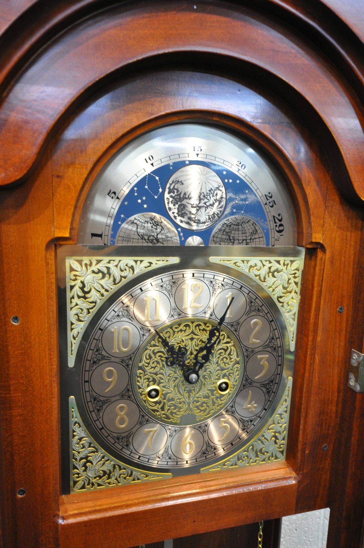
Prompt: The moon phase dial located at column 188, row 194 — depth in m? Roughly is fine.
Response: Approx. 0.56 metres.

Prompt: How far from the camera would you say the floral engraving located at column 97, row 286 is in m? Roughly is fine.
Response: Approx. 0.55 metres.

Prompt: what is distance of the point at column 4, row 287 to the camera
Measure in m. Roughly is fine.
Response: Approx. 0.52 metres.

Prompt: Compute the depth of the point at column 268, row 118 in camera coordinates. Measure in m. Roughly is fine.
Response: Approx. 0.56 metres.

